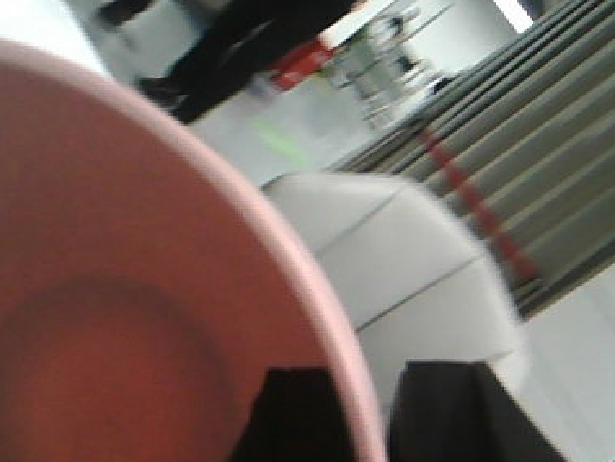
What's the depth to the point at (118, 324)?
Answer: 14.7 centimeters
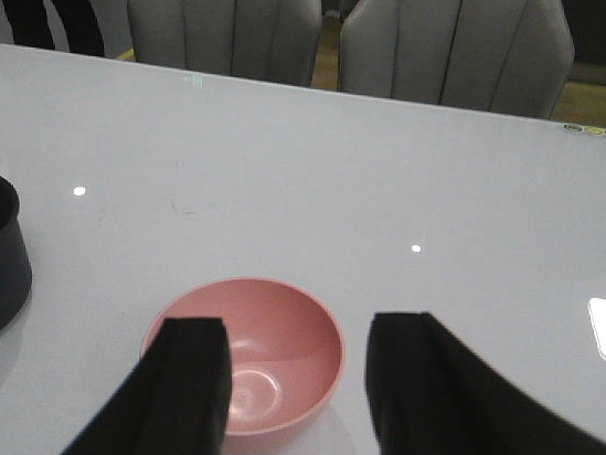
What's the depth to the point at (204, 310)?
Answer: 39.9 centimeters
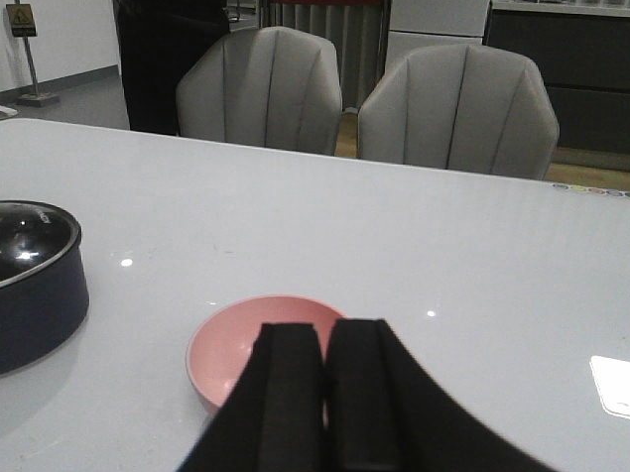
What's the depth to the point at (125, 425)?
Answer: 37.5 centimeters
